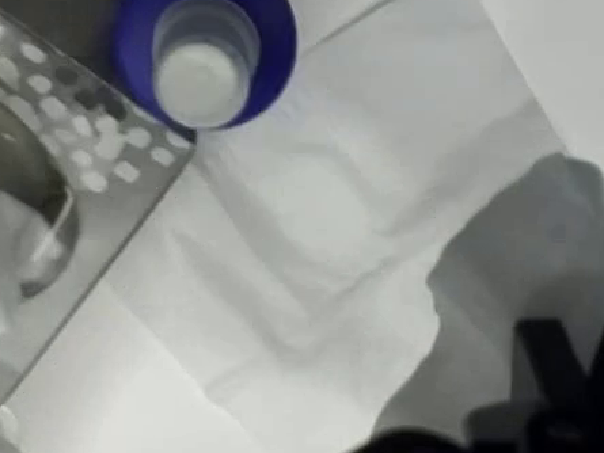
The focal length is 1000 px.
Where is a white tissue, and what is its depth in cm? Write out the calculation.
Pixel: (270, 270)
Endpoints: (211, 396), (479, 8)
Size in the image = sqrt((479 - 211)^2 + (396 - 8)^2) = 472 px
True size: about 21.2 cm
Depth = focal length * true size / size in the image = 1000 * 21.2 / 472 = 44.9 cm
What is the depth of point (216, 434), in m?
0.477
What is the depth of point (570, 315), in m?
0.167
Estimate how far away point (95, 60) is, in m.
0.295
